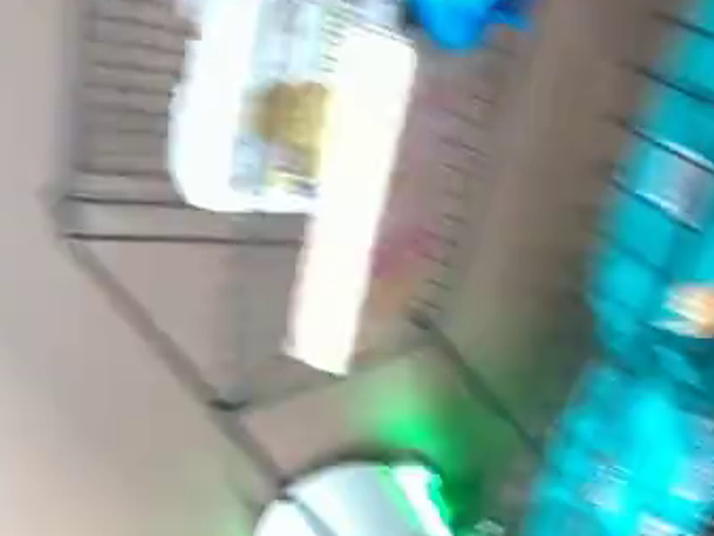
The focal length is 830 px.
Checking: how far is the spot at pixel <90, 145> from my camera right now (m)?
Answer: 0.509 m
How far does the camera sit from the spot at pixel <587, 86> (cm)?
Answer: 60.8 cm
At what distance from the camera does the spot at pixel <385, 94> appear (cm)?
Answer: 34.6 cm
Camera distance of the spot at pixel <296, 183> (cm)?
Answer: 50.9 cm
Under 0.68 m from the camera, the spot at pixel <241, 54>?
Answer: yep
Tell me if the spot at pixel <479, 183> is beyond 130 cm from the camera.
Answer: nope
